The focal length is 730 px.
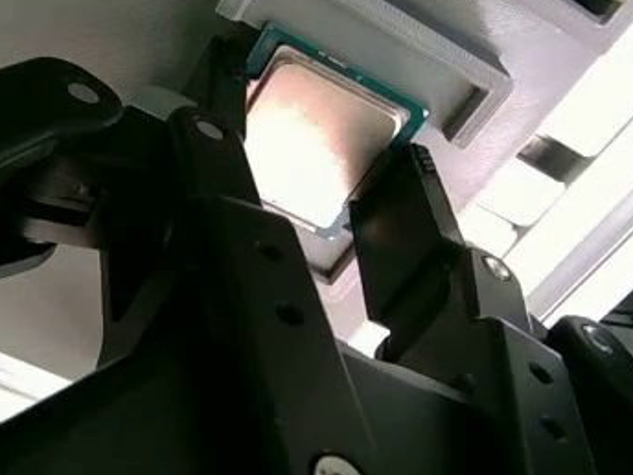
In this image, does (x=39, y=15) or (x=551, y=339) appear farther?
(x=39, y=15)

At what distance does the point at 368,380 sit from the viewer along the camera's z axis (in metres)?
0.087

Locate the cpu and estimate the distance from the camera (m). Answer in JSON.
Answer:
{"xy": [311, 131], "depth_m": 0.145}

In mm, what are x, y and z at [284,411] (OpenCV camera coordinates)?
(-3, 16, 69)

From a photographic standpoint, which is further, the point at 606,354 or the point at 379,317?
the point at 379,317

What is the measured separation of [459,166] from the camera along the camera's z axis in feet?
0.547

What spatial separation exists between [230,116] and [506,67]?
6.3cm

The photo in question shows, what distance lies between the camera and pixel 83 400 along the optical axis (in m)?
0.068

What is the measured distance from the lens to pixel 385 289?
5.55 inches

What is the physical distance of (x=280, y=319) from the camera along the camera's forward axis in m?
0.081

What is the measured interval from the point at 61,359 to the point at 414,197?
4.46 inches

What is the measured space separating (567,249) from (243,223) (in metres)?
0.124

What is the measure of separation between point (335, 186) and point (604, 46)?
57 mm

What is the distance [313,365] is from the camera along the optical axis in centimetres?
7.7

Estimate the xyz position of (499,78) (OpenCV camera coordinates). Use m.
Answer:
(0.035, -0.031, 0.142)

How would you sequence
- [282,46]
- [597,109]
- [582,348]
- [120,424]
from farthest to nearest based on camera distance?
[597,109] → [282,46] → [582,348] → [120,424]

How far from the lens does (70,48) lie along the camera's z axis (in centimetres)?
14.6

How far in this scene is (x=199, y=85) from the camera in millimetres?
136
